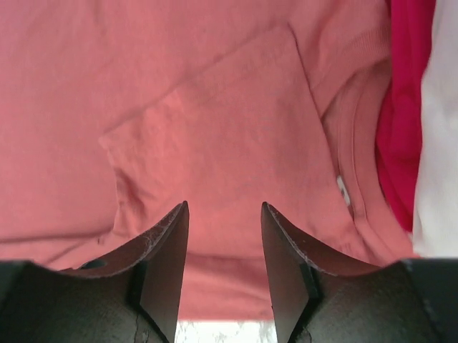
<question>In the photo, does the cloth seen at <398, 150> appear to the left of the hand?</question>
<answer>nope</answer>
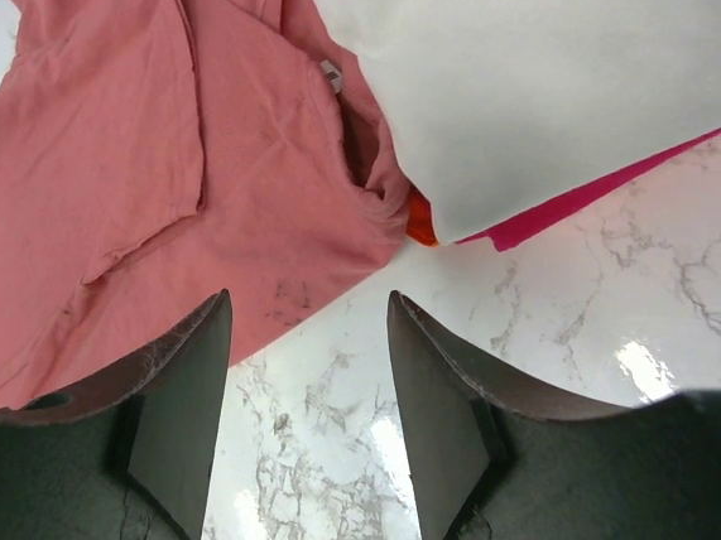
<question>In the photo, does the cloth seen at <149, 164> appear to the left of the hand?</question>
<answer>yep</answer>
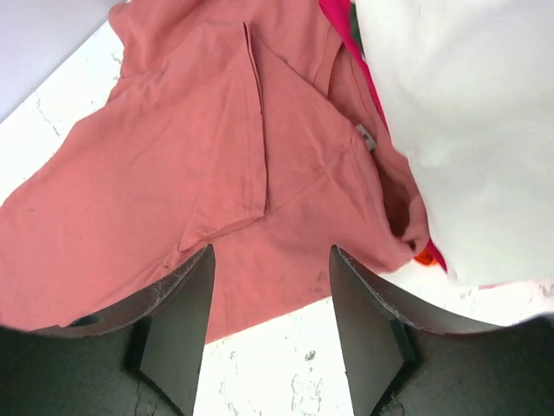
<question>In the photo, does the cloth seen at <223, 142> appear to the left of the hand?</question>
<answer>yep</answer>
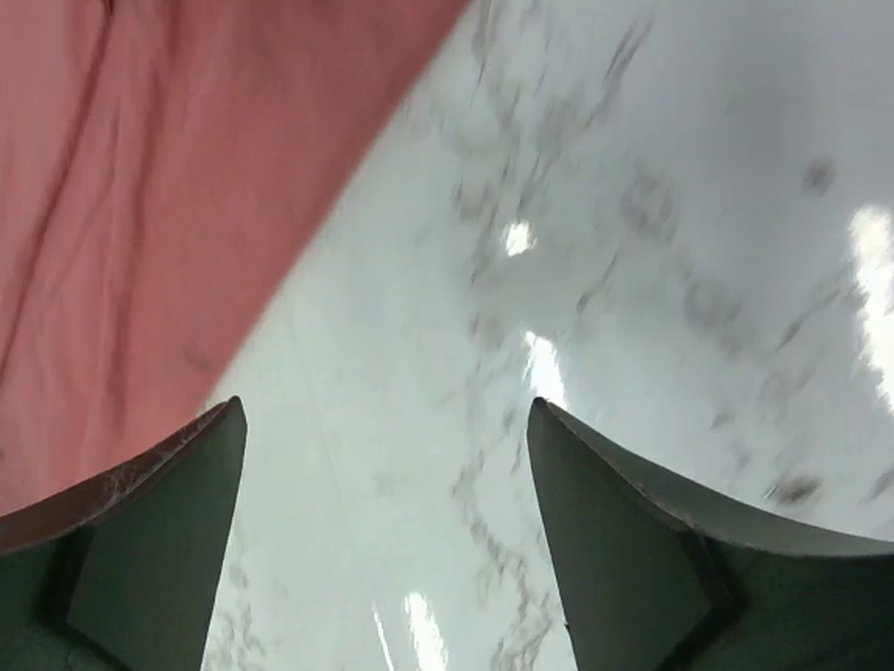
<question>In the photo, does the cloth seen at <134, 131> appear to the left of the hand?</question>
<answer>yep</answer>
